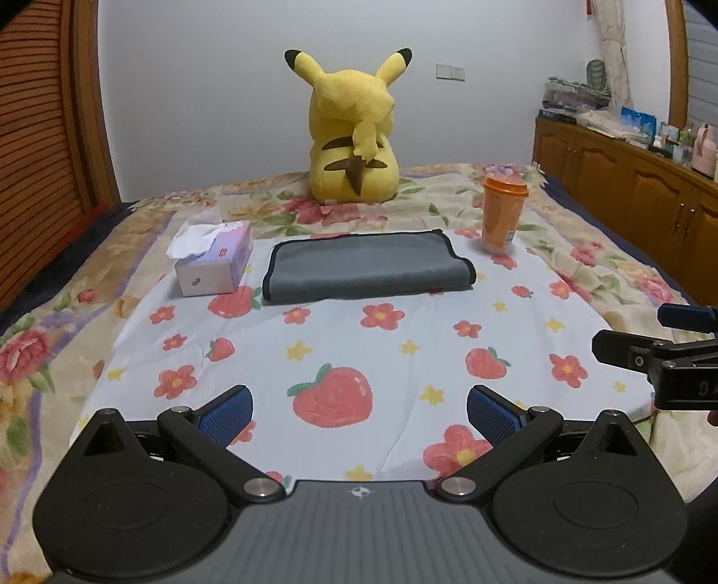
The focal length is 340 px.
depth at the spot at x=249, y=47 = 123 centimeters.
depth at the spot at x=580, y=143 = 130 centimeters.
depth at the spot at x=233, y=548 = 4 centimeters.
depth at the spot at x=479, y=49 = 135 centimeters.
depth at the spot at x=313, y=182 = 80 centimeters.
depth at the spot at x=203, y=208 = 83 centimeters.
